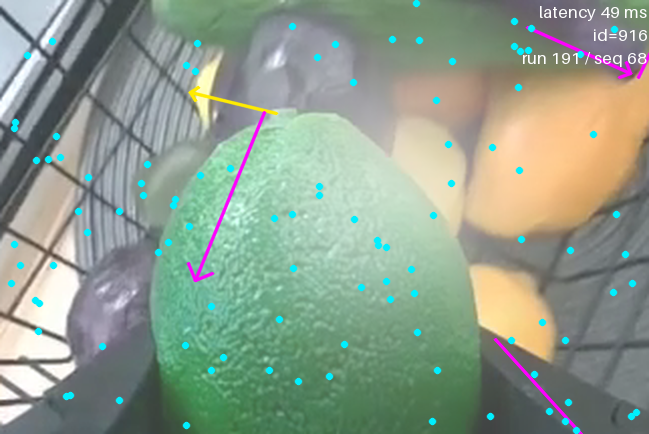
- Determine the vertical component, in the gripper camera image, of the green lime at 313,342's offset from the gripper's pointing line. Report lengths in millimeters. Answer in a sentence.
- You need 16 mm up.
